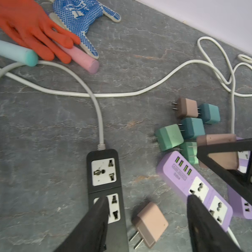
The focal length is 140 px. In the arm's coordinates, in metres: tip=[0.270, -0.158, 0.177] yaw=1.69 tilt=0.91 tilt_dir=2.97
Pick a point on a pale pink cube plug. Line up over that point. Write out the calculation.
Pale pink cube plug: at (149, 224)
Spot straight below the gripper: (108, 194)
Error right in the picture: about 0.062 m
Error up in the picture: about -0.041 m
Picture right, in the arm's axes = (cos(yaw), sin(yaw)) = (cos(1.69), sin(1.69)) = (-0.119, 0.993)
Picture up, in the arm's axes = (-sin(yaw), cos(yaw)) = (-0.993, -0.119)
Move = error right * picture right + error up * picture up = 0.062 * (-0.119, 0.993) + (-0.041) * (-0.993, -0.119) = (0.033, 0.066) m
New position = tip + move = (0.270, -0.158) + (0.033, 0.066) = (0.303, -0.092) m
Distance to move = sqrt(0.033^2 + 0.066^2) = 0.074 m
Already lined up (within 0.02 m)? 0.074 >= 0.02, so no
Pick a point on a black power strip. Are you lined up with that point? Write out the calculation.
Black power strip: at (104, 172)
Spot straight below the gripper: (108, 194)
Error right in the picture: about -0.014 m
Error up in the picture: about 0.030 m
Picture right, in the arm's axes = (cos(yaw), sin(yaw)) = (cos(1.69), sin(1.69)) = (-0.119, 0.993)
Picture up, in the arm's axes = (-sin(yaw), cos(yaw)) = (-0.993, -0.119)
Move = error right * picture right + error up * picture up = -0.014 * (-0.119, 0.993) + 0.030 * (-0.993, -0.119) = (-0.028, -0.017) m
New position = tip + move = (0.270, -0.158) + (-0.028, -0.017) = (0.242, -0.175) m
Distance to move = sqrt((-0.028)^2 + (-0.017)^2) = 0.033 m
Lined up (within 0.02 m)? 0.033 >= 0.02, so no
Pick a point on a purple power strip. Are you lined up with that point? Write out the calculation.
Purple power strip: at (194, 181)
Spot straight below the gripper: (108, 194)
Error right in the picture: about 0.149 m
Error up in the picture: about 0.019 m
Picture right, in the arm's axes = (cos(yaw), sin(yaw)) = (cos(1.69), sin(1.69)) = (-0.119, 0.993)
Picture up, in the arm's axes = (-sin(yaw), cos(yaw)) = (-0.993, -0.119)
Move = error right * picture right + error up * picture up = 0.149 * (-0.119, 0.993) + 0.019 * (-0.993, -0.119) = (-0.037, 0.146) m
New position = tip + move = (0.270, -0.158) + (-0.037, 0.146) = (0.233, -0.012) m
Distance to move = sqrt((-0.037)^2 + 0.146^2) = 0.151 m
Lined up (within 0.02 m)? 0.151 >= 0.02, so no
